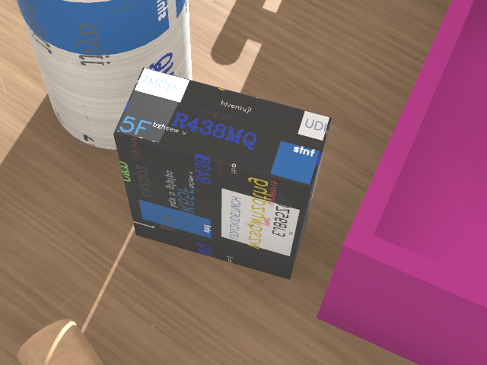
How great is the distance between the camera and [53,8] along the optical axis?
267mm

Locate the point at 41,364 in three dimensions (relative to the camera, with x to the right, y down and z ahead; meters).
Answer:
(-0.074, 0.067, 0.281)

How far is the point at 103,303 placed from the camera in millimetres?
318

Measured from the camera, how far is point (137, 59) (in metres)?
0.294

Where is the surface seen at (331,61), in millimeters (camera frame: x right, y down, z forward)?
(43, -60, 380)

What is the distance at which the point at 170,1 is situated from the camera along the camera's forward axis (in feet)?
0.928

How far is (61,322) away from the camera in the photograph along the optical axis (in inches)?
11.42

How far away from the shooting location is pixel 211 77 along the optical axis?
373 mm

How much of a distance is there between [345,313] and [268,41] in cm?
15.1

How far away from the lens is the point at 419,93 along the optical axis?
281 mm

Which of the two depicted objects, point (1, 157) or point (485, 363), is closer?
point (485, 363)

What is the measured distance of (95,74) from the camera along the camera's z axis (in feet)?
0.974

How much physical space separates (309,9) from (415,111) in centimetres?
13.7

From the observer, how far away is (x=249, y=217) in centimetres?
28.3

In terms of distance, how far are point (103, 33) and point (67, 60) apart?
2.5cm

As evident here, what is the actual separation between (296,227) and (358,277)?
2.9 centimetres

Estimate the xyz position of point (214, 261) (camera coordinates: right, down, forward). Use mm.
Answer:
(-12, 34, 328)

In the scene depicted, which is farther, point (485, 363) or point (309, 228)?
point (309, 228)

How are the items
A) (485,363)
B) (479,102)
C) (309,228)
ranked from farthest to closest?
(479,102), (309,228), (485,363)

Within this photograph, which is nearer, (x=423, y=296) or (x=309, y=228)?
(x=423, y=296)

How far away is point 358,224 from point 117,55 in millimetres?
110

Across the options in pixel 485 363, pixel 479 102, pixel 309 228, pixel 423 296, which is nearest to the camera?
pixel 423 296

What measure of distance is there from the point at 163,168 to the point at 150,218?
47 millimetres
